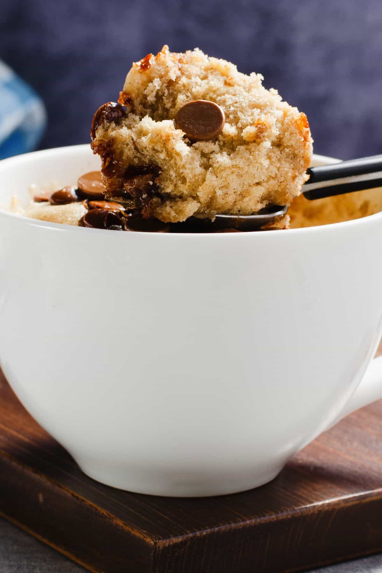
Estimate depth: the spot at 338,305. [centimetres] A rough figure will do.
Close to 24 cm.

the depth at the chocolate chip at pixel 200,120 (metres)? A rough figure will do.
I'd estimate 0.24 m.

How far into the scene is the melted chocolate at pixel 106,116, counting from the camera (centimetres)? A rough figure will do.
The camera is 25 cm from the melted chocolate at pixel 106,116.

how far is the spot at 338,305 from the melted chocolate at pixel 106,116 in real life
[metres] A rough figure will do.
0.07 m

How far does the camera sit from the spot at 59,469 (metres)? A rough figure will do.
0.27 m from the camera.

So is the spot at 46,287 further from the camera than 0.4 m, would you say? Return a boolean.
false

